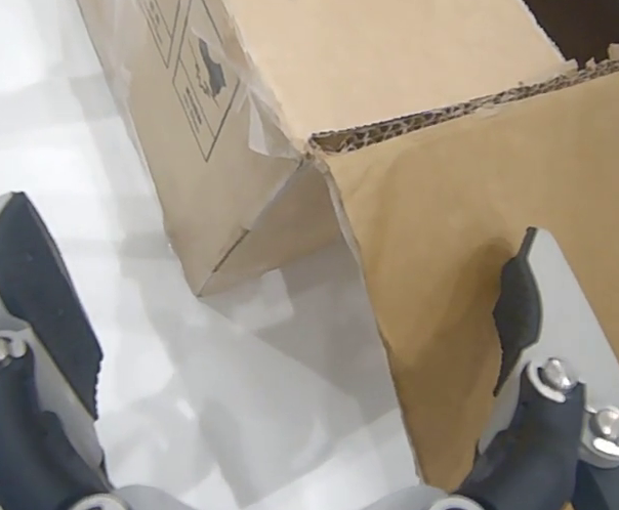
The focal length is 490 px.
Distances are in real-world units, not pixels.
As the crow flies, point (530, 464) to point (1, 229) is 4.0 inches.
Judging by eye, point (270, 167) is 5.0 inches from the camera.
Seen from the camera, point (321, 282) lies further off than point (3, 183) by about 1.9 inches.
The distance between the lens and point (530, 464) is 2.9 inches.
The distance from point (137, 380) to point (321, 282) is 4.3 inches.
Measured from the camera, point (452, 123) is 5.0 inches away.
